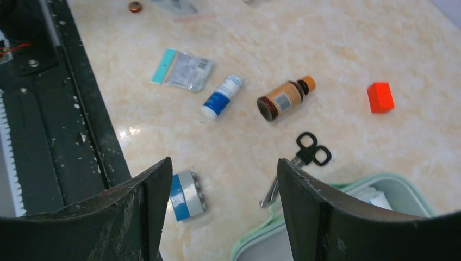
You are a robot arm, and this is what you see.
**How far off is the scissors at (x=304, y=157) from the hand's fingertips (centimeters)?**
26.3 centimeters

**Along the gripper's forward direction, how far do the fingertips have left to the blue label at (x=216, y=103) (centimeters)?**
20.3 centimeters

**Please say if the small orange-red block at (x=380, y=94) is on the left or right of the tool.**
right

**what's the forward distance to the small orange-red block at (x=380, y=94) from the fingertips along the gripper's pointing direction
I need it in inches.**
8.9 inches

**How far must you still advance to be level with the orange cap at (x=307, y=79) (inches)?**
9.6 inches

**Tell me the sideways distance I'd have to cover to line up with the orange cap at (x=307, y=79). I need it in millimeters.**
right 135 millimeters

